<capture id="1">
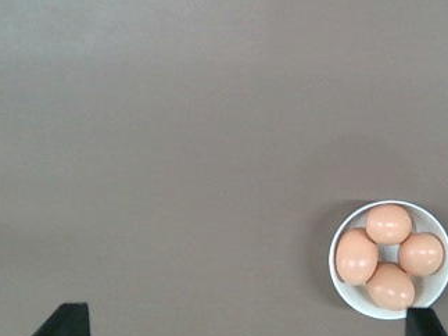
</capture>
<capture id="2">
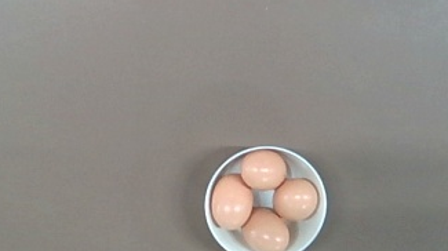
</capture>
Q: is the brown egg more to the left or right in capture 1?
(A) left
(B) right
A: B
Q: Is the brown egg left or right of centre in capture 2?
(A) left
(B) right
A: B
